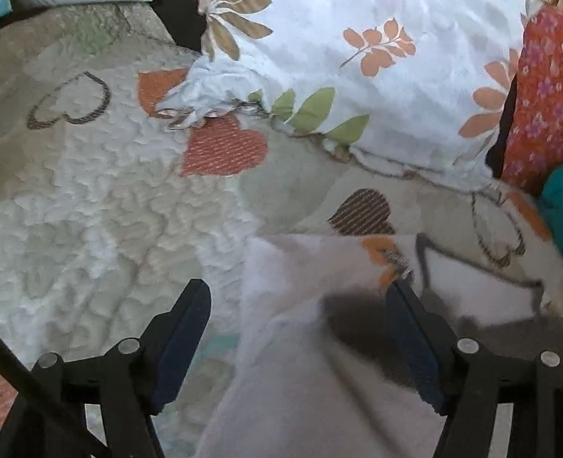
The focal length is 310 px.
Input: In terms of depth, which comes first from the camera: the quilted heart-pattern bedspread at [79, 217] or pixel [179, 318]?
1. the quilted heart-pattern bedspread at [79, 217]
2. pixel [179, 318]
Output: 2. pixel [179, 318]
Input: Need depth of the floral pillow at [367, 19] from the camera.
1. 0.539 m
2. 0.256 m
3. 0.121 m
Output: 2. 0.256 m
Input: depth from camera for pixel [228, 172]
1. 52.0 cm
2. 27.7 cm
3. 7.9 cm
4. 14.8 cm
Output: 2. 27.7 cm
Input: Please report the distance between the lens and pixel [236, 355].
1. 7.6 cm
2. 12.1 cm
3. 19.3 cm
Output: 3. 19.3 cm
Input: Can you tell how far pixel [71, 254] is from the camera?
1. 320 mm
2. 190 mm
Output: 2. 190 mm
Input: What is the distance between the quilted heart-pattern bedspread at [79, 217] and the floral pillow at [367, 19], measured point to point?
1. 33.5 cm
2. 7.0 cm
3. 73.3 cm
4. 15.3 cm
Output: 1. 33.5 cm
